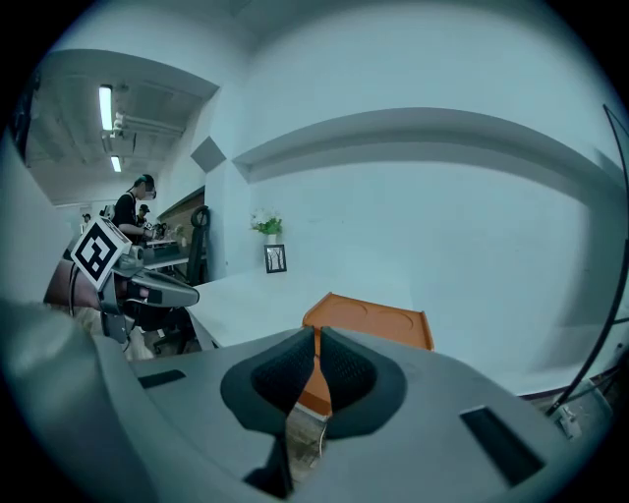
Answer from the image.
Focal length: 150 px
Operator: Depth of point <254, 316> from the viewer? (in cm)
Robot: About 32.9 cm
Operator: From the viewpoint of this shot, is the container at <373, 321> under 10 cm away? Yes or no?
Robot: No
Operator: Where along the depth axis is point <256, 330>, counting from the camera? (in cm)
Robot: About 28.1 cm
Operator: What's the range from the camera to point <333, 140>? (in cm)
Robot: About 52.9 cm
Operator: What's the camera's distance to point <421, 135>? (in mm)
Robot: About 370 mm
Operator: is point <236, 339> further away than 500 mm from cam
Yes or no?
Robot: No
